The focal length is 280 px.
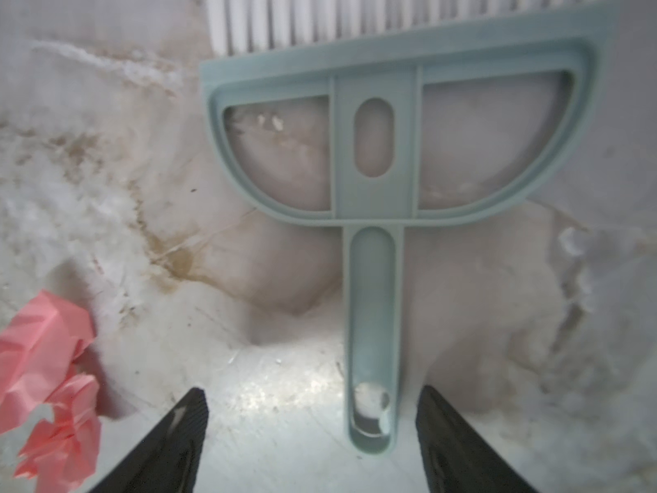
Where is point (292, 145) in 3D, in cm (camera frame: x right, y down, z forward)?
(-1.2, -3.2, 9.2)

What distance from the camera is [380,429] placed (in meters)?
0.10

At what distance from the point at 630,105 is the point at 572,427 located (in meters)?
0.09

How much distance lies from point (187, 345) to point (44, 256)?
80mm

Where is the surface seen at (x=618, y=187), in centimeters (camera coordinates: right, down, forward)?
(7.8, -1.5, 7.9)

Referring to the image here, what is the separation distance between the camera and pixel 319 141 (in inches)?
3.55

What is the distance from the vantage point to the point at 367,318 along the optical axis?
9.8 centimetres

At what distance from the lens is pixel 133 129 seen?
10.1 centimetres

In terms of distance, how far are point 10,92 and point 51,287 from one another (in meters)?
0.08

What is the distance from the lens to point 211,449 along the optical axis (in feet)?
0.40

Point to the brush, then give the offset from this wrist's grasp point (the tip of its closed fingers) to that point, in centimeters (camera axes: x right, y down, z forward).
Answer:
(375, 200), offset (2.2, -6.4, -0.4)

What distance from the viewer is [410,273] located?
93 mm

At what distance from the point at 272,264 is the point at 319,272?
0.02 metres

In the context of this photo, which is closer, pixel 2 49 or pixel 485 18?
pixel 485 18

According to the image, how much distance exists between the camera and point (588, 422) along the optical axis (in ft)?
0.30

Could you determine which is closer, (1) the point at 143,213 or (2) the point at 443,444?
(2) the point at 443,444

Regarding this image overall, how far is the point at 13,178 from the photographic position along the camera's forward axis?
0.12 m
